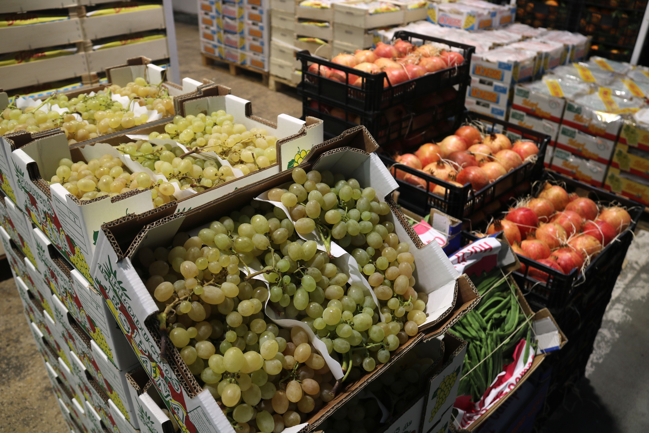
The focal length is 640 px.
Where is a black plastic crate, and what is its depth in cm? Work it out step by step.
Pixel: (375, 82)
Opposite edges: (301, 90), (470, 69)
Size in the image = √((470 − 301)² + (90 − 69)²) = 170 px
Actual size ≈ 53.3 cm
Distance from the camera = focal length × actual size ÷ size in the image = 640 × 53.3 ÷ 170 = 200.7 cm
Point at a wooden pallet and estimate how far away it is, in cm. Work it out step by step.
Pixel: (234, 67)
Opposite edges: (202, 57), (268, 77)
Size in the image = √((268 − 202)² + (77 − 57)²) = 69 px
Actual size ≈ 48.8 cm
Distance from the camera = focal length × actual size ÷ size in the image = 640 × 48.8 ÷ 69 = 452.6 cm
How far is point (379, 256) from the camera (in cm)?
124.1
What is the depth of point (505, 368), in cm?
161.9
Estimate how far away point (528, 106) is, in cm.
293.9
